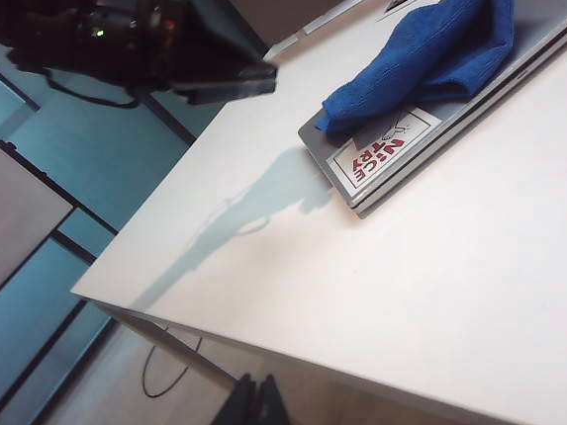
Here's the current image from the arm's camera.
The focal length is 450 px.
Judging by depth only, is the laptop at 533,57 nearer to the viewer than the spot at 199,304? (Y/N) Y
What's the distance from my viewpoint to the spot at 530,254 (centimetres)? About 22.9 cm
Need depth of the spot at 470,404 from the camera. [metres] About 0.197 m
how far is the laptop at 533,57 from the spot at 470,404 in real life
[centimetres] About 25.7 cm
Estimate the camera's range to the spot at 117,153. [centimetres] About 314.3 cm
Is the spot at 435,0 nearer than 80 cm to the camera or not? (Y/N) Y
